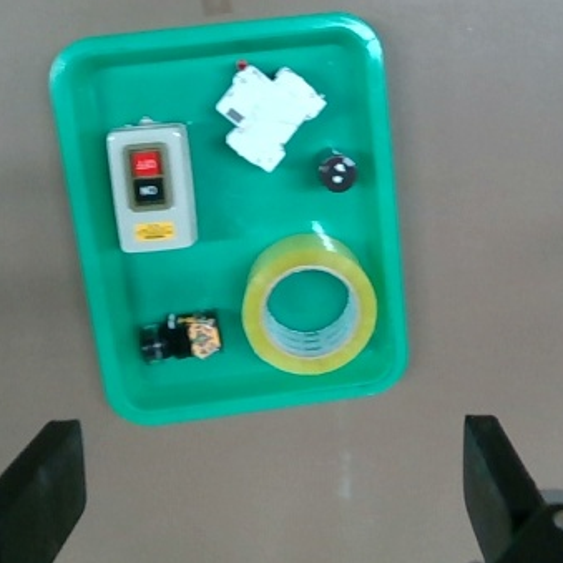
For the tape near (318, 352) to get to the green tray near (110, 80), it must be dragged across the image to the left.
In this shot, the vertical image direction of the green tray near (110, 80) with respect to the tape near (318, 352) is up.
